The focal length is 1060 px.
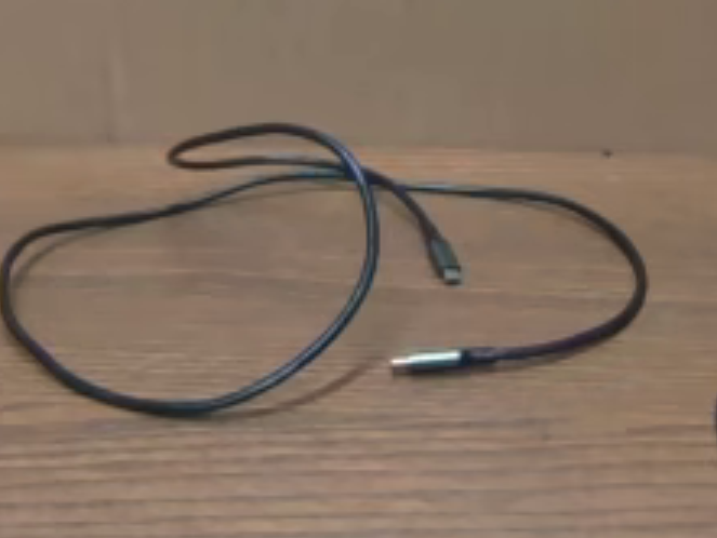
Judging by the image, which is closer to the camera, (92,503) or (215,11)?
(92,503)

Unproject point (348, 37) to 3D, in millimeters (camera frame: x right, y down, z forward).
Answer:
(-6, -135, 606)

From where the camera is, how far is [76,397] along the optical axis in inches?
16.57

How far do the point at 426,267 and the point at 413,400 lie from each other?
0.349 ft

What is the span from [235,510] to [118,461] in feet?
0.169

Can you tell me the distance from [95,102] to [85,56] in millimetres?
29

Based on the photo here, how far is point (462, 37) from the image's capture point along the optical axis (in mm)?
603

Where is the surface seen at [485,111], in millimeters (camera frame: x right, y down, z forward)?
(75, -94, 624)

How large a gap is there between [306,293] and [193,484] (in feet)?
0.439

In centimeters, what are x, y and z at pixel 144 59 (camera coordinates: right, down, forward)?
(-12.7, -12.5, 61.7)

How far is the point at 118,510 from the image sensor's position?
0.367 meters

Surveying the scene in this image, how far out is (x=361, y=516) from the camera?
364 millimetres

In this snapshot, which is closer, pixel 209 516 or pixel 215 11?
pixel 209 516

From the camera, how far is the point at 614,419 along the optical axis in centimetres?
40.9

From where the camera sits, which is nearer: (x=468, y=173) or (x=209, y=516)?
(x=209, y=516)

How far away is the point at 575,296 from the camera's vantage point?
0.487 metres

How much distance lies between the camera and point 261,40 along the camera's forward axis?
60.9 centimetres

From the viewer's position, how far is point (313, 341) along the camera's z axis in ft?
1.493

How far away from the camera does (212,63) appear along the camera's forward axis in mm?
617

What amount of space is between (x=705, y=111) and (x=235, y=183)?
0.279 metres

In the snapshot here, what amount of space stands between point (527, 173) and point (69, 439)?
0.310 meters
